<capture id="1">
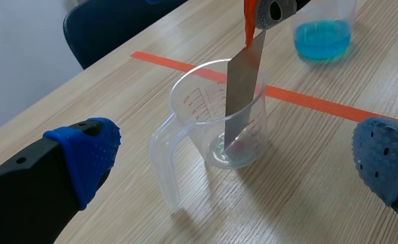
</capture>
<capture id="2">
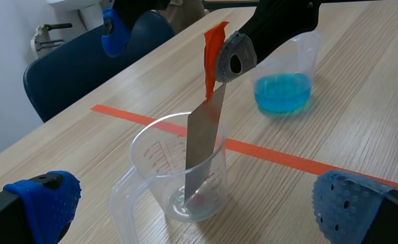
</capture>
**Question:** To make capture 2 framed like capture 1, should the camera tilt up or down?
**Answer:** down

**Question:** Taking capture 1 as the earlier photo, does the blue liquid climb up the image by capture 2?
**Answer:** no

